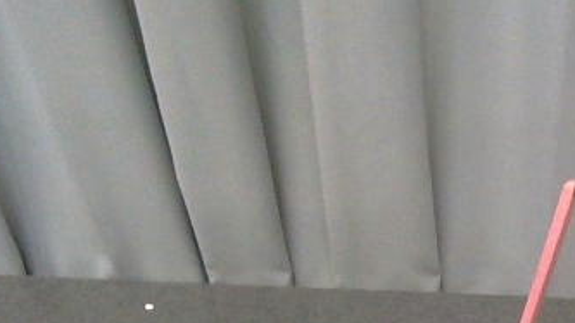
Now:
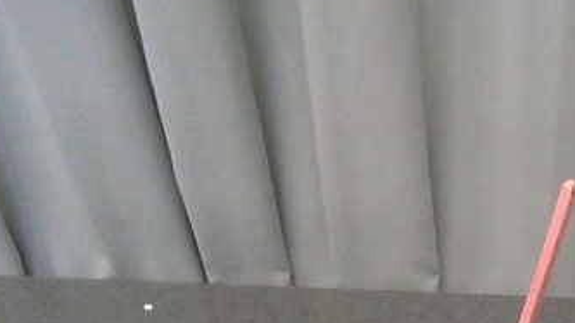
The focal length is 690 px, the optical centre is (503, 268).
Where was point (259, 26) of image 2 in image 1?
[261, 26]
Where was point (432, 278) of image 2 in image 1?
[433, 279]
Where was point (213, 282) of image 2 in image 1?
[214, 282]
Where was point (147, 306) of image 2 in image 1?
[148, 306]
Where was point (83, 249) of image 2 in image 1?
[84, 248]
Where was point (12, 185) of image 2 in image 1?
[13, 184]
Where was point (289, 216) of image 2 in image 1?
[289, 216]
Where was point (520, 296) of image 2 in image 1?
[521, 296]
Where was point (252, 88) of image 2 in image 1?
[254, 88]
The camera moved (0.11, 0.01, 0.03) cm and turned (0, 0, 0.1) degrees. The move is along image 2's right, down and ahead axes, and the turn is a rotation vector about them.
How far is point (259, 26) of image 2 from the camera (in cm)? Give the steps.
In image 1: (261, 26)
Lens distortion: small
Corrected for the turn = (261, 26) rotated by (0, 0, -0.1) degrees = (261, 26)
Parallax in x = 261 - 259 = 2 px, too small to triangulate
Depth by eye ≈ 55.1 cm
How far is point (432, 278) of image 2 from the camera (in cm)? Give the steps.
In image 1: (433, 279)
Lens distortion: small
Corrected for the turn = (433, 279) rotated by (0, 0, -0.1) degrees = (433, 279)
Parallax in x = 433 - 432 = 1 px, too small to triangulate
Depth by eye ≈ 64.5 cm
